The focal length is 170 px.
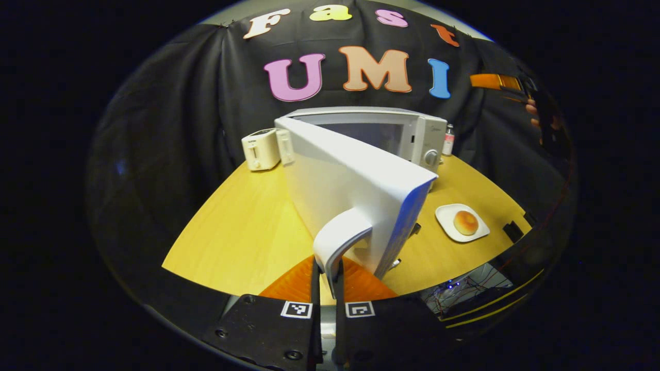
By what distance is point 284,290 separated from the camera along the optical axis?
84mm

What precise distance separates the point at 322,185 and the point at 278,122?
0.21m

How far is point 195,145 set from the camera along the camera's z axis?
60.4 centimetres

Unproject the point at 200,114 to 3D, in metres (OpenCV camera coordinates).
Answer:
(-0.685, -0.445, 0.585)

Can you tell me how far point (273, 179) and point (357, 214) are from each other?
513 millimetres

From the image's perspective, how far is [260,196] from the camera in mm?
475

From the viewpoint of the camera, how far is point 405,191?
0.07 meters

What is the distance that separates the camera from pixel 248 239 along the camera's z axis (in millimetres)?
318

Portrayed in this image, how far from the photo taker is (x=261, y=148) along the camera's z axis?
1.887 ft

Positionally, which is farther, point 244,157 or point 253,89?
point 244,157

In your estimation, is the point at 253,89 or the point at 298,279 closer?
the point at 298,279

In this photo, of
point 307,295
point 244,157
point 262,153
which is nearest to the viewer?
point 307,295

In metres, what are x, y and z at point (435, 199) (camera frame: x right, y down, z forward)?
(0.304, 0.036, 0.402)

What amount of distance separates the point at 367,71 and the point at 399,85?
181 mm

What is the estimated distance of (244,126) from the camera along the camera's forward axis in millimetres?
805

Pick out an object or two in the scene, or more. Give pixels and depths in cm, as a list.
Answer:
- yellow table (242, 226): 35.4 cm
- cream toaster (262, 148): 57.6 cm
- white microwave (407, 134): 36.6 cm
- white plate (447, 224): 31.0 cm
- small bottle (448, 139): 63.4 cm

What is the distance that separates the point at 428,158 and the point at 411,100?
0.55m

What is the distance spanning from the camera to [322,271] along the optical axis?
112 mm
